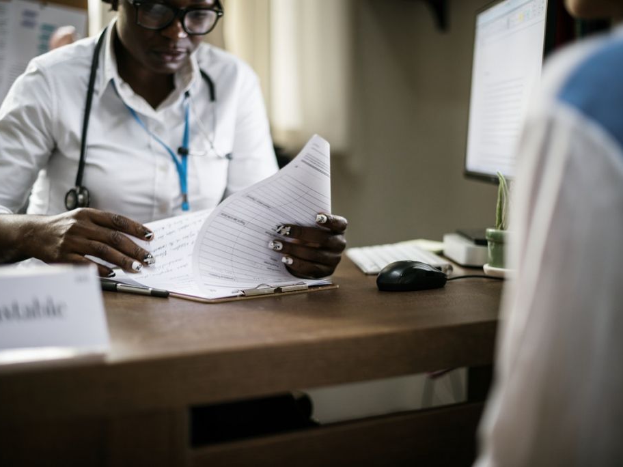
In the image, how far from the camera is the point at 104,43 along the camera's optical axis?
121 cm

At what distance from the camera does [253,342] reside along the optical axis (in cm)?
58

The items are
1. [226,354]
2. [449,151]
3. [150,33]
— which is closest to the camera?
[226,354]

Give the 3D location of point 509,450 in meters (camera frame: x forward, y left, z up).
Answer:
(0.43, -0.14, -0.16)

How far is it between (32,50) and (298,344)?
4.72ft

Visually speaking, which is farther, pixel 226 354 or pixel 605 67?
pixel 226 354

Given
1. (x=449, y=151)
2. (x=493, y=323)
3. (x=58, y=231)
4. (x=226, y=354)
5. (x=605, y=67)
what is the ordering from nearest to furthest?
(x=605, y=67) → (x=226, y=354) → (x=493, y=323) → (x=58, y=231) → (x=449, y=151)

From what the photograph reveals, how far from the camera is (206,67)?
52.8 inches

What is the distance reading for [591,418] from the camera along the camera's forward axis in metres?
0.42

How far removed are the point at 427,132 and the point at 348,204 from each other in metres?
0.37

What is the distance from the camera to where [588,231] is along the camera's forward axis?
40 centimetres

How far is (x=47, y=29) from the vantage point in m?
1.64

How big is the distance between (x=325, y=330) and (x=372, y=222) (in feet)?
4.97

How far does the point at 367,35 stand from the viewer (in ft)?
6.52

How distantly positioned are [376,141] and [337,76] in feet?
0.92

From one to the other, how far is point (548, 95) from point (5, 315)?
49 centimetres

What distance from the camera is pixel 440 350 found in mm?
644

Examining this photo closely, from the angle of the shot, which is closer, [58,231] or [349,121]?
[58,231]

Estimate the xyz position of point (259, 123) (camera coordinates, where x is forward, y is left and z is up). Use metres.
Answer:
(1.40, 0.12, 0.26)

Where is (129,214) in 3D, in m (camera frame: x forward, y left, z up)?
(1.19, 0.38, 0.04)

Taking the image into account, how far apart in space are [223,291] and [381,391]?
128cm

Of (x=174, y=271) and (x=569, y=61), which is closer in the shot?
(x=569, y=61)

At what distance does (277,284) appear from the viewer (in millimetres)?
834
